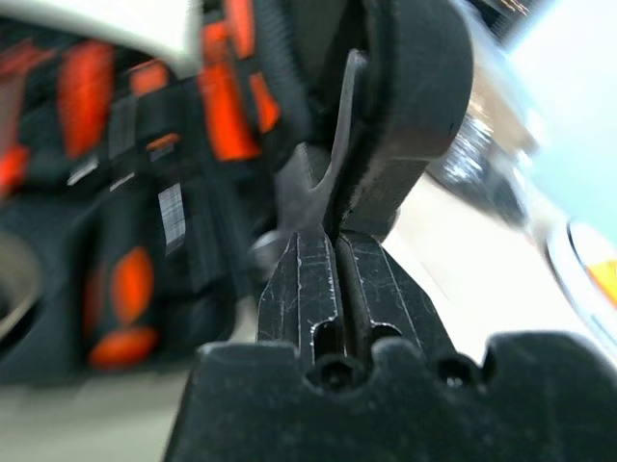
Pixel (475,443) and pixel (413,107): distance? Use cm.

7.6

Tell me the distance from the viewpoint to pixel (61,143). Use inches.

7.0

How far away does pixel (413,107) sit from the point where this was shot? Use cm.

9.5

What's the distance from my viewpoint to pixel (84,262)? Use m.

0.146

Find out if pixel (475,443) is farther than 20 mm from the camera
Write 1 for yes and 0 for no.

1

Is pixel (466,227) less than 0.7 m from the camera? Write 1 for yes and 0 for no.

1

